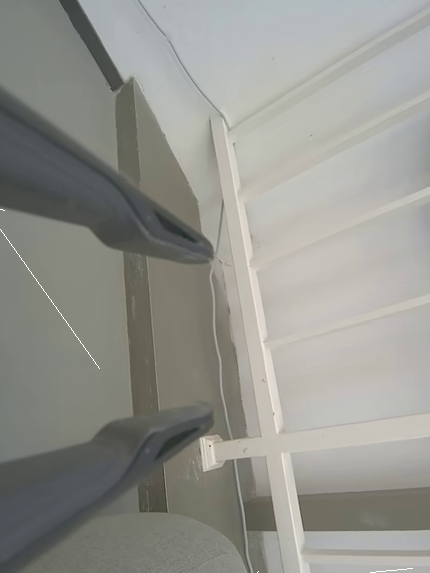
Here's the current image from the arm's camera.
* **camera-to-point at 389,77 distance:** 32.7 inches.
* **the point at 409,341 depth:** 32.0 inches.
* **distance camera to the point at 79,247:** 30.0 inches.
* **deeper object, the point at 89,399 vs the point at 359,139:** The point at 359,139.
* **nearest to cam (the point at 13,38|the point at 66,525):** The point at 66,525.
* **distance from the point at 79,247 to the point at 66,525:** 29.8 inches.
